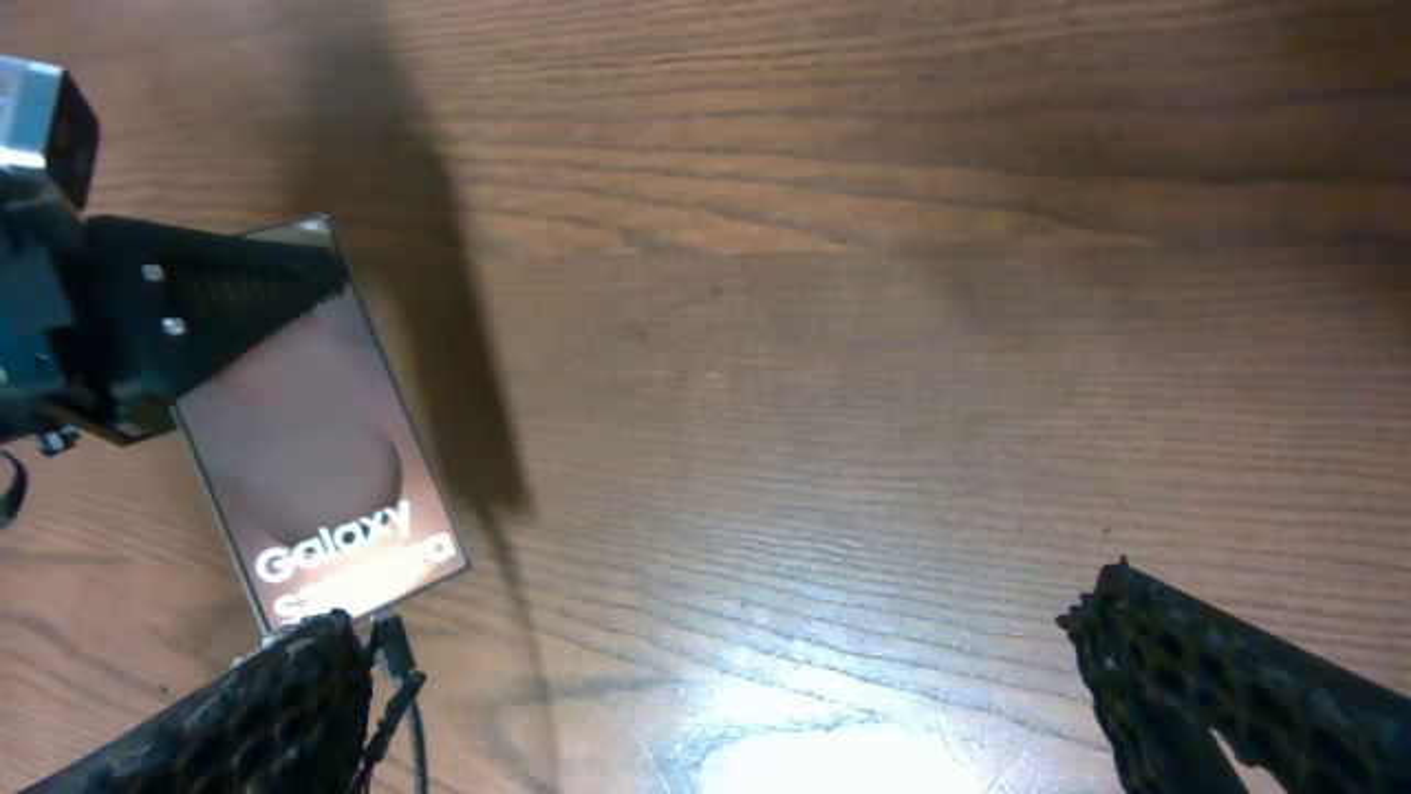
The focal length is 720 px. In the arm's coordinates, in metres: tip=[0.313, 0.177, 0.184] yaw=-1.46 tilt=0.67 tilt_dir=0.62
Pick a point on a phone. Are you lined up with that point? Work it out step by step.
Phone: at (336, 517)
Where the gripper would land if lowered straight down: (882, 553)
Gap right in the picture ~ -0.199 m
Gap up in the picture ~ 0.011 m
Picture right, in the arm's axes = (cos(yaw), sin(yaw)) = (cos(-1.46), sin(-1.46)) = (0.111, -0.994)
Picture up, in the arm's axes = (-sin(yaw), cos(yaw)) = (0.994, 0.111)
Move = gap right * picture right + gap up * picture up = -0.199 * (0.111, -0.994) + 0.011 * (0.994, 0.111) = (-0.011, 0.199) m
Target = tip + move = (0.313, 0.177) + (-0.011, 0.199) = (0.302, 0.376) m
Distance to move = sqrt((-0.011)**2 + 0.199**2) = 0.199 m
Lined up (within 0.02 m)? 0.199 >= 0.02, so no
